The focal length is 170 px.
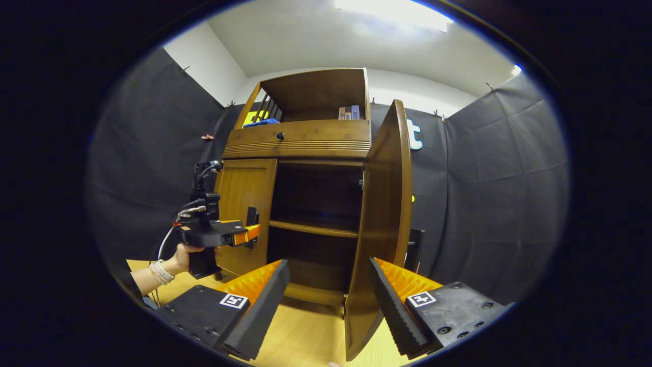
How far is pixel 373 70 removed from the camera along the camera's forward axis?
5.107ft

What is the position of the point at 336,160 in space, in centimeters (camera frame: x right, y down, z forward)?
(2.8, -8.6, 46.3)

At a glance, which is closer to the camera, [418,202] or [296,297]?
[296,297]

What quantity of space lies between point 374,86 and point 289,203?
1.69 metres

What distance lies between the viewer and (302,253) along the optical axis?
76.1 cm

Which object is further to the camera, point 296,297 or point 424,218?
point 424,218

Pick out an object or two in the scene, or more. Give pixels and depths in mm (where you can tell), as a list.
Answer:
- light wooden floor [305, 332]
- wooden shoe cabinet [298, 137]: 504 mm
- blue cloth [261, 122]: 612 mm

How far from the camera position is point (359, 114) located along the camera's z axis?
732mm

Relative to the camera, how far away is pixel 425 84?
1.41 metres

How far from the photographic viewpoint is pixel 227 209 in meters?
0.51

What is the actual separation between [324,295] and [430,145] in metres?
1.18

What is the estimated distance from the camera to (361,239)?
34.4 centimetres

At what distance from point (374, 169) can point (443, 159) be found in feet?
3.21

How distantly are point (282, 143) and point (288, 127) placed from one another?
77mm

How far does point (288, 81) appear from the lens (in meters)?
0.71

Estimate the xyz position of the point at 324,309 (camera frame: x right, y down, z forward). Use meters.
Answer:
(-0.010, 0.524, 0.457)

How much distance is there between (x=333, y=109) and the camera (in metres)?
0.93
